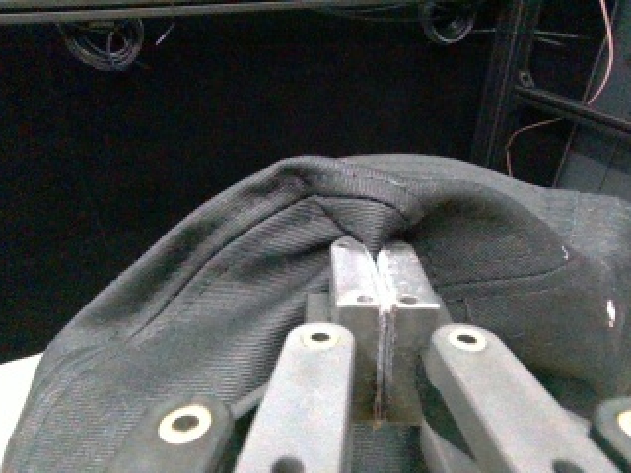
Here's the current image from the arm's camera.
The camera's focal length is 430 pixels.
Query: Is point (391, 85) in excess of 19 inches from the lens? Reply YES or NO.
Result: YES.
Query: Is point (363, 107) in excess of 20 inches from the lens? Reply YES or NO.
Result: YES.
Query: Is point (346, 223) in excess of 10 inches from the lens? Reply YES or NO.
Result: NO.
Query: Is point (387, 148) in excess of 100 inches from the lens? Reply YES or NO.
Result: NO.
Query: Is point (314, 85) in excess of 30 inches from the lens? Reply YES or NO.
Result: YES.
